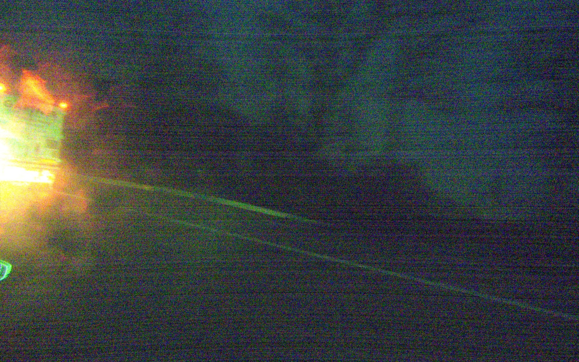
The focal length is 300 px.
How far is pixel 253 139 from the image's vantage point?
79.3 ft

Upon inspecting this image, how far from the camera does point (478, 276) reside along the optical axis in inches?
289

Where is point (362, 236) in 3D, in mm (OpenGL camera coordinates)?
(4758, -2997, -19617)

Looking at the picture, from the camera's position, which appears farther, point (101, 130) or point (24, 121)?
point (101, 130)

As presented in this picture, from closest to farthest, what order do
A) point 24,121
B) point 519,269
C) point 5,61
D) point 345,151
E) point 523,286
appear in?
point 523,286, point 5,61, point 24,121, point 519,269, point 345,151

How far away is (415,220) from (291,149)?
19.2m

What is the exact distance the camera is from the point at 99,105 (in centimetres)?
1380

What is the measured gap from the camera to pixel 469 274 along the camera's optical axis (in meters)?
7.37

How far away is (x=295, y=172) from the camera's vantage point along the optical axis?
24140 mm

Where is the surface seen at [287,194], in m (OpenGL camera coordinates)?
(-0.25, -0.44, -24.19)

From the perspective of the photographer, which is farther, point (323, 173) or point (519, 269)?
point (323, 173)

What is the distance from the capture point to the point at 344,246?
903cm

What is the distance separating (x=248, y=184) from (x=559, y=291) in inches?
901

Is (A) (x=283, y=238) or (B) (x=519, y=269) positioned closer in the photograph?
(A) (x=283, y=238)

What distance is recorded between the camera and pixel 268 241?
8.13 m

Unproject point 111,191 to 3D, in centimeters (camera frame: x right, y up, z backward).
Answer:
(-1105, -12, -1836)

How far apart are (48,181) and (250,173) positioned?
48.8 feet

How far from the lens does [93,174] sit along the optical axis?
1397cm

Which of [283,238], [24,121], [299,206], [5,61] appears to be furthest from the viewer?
[299,206]

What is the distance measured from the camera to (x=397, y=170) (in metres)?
22.6

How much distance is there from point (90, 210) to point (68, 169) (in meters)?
5.22

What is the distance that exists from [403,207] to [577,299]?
16.1m

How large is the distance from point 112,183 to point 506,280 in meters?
19.9
